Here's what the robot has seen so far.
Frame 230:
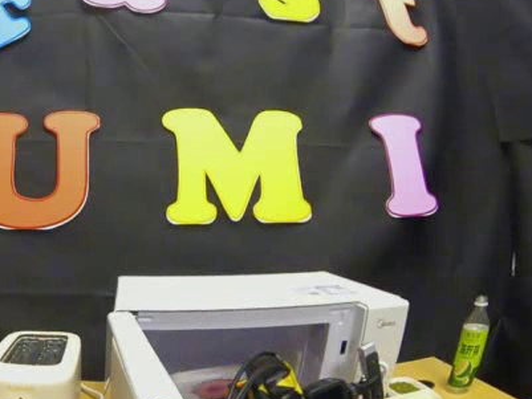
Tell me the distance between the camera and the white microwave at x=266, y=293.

~59.0 cm

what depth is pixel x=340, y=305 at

~55.3 cm

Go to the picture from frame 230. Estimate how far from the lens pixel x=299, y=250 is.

~97.1 cm

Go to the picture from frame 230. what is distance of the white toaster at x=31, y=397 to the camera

~37.1 cm

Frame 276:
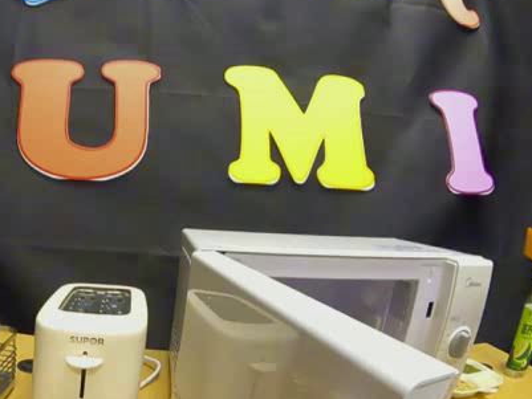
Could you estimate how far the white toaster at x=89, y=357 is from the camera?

~35.3 cm

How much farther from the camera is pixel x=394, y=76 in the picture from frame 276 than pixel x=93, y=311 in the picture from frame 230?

21.4 cm

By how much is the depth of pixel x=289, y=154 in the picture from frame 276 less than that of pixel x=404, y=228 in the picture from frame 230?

15.7 cm

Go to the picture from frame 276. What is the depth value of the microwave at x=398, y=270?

~48.5 cm

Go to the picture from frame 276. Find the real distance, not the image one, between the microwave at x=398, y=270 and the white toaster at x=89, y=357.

~35.8 cm

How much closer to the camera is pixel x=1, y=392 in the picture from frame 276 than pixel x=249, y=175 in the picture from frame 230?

58.4 cm

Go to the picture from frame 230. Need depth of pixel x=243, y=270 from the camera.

~92.6 cm

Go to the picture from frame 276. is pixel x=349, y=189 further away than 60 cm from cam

Yes

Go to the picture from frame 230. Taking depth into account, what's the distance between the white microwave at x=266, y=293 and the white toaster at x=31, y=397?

~34.5 cm

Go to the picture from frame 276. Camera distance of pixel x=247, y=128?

~88.7 cm

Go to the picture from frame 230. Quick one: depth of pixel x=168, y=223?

~88.6 cm

